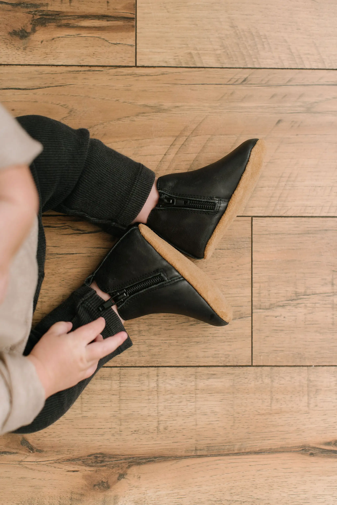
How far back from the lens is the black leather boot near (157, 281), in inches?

~24.3 in.

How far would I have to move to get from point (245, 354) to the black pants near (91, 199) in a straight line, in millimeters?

~290 mm.

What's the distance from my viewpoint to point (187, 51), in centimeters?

~66.5 cm.

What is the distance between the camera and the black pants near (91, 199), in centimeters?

~60.7 cm.

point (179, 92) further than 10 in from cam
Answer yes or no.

Yes.

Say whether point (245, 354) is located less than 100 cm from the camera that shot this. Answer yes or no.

Yes.

